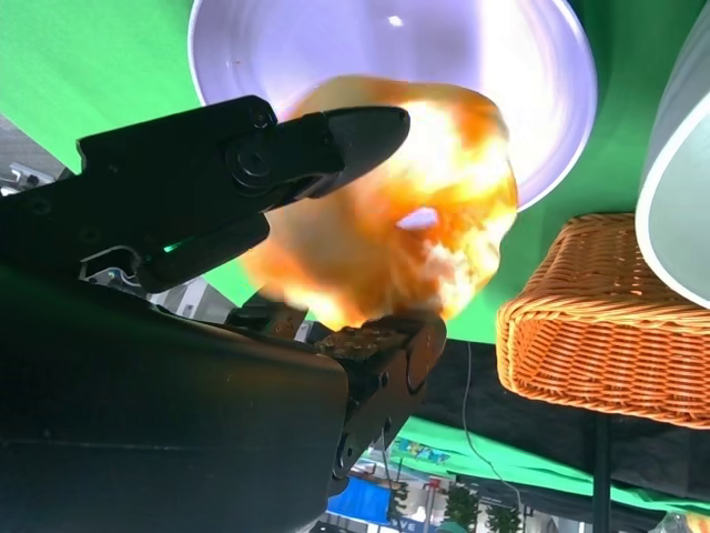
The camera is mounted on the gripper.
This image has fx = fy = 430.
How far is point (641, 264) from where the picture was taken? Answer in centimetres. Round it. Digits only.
24
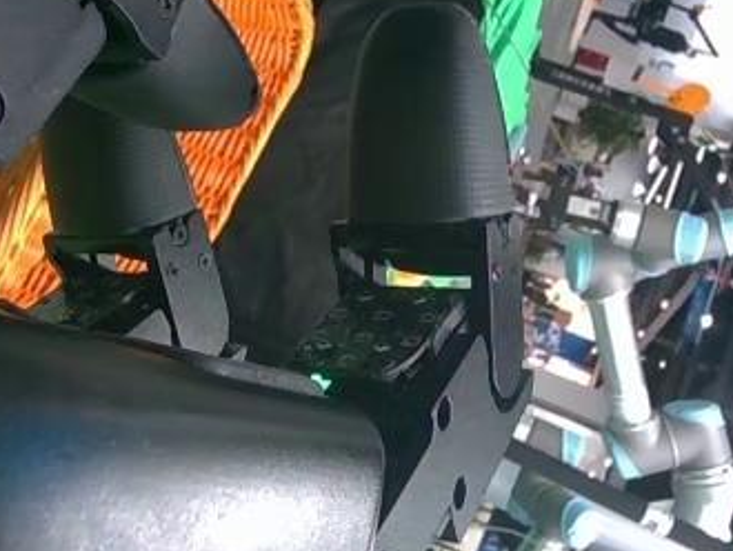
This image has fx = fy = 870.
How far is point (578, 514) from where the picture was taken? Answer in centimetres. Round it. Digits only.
143
